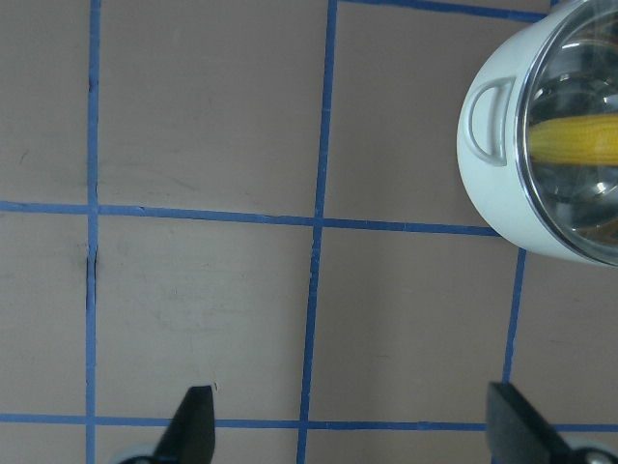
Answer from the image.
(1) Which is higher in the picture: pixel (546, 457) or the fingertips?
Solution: the fingertips
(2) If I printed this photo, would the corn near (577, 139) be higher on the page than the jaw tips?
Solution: yes
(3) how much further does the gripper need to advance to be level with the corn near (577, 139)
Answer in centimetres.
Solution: 27
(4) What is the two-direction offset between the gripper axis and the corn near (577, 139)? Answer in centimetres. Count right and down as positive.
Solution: 24, -12
